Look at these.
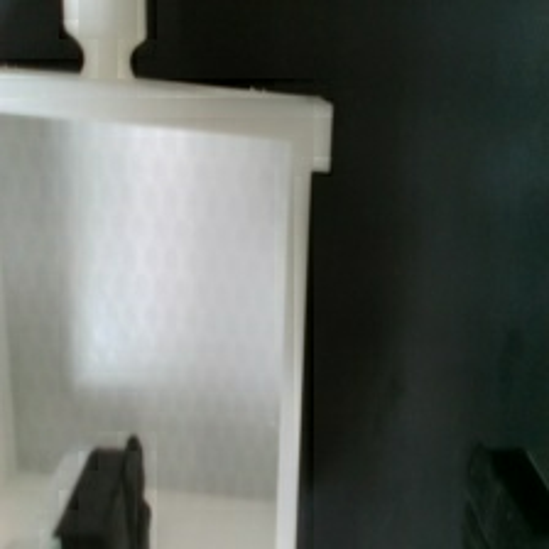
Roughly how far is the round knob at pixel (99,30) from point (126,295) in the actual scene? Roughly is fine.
55 mm
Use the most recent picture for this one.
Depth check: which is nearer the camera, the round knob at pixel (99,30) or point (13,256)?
the round knob at pixel (99,30)
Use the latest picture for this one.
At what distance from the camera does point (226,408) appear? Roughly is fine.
137 mm
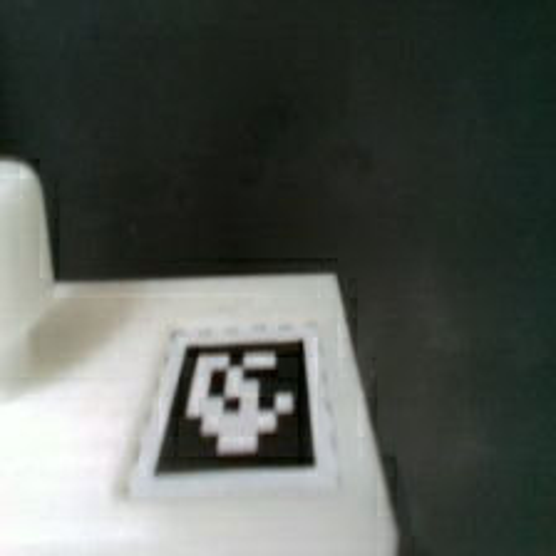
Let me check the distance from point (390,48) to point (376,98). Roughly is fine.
9 mm
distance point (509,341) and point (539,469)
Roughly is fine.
36 mm
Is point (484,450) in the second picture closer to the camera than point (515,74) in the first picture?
no
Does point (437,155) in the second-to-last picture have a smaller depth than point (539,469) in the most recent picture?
yes
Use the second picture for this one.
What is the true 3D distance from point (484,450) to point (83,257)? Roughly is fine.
147 mm
